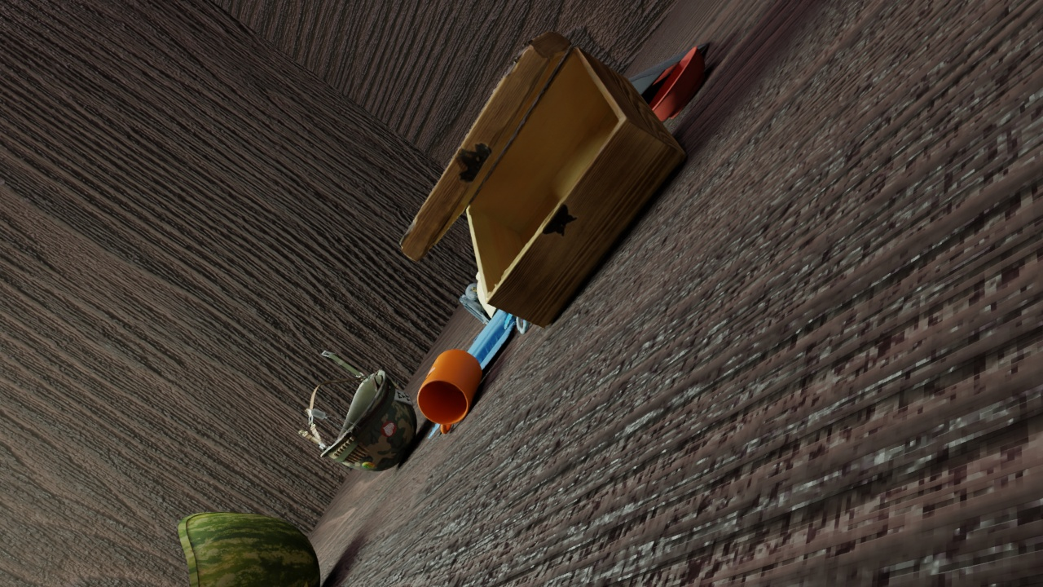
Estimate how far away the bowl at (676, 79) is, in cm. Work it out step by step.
Edge pixels: (703, 55), (654, 113)
Real size ≈ 10.9 cm
Size in the image = sqrt((703 - 654)^2 + (113 - 55)^2) = 76 px
Focal length ≈ 750 px
Depth = focal length * real size / size in the image = 750 * 10.9 / 76 = 107.6 cm
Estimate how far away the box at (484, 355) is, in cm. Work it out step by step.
Edge pixels: (515, 317), (427, 436)
Real size ≈ 25.0 cm
Size in the image = sqrt((515 - 427)^2 + (436 - 317)^2) = 148 px
Depth = focal length * real size / size in the image = 750 * 25.0 / 148 = 126.7 cm
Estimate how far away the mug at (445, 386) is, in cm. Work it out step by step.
Edge pixels: (469, 353), (432, 421)
Real size ≈ 11.8 cm
Size in the image = sqrt((469 - 432)^2 + (421 - 353)^2) = 77 px
Depth = focal length * real size / size in the image = 750 * 11.8 / 77 = 114.9 cm
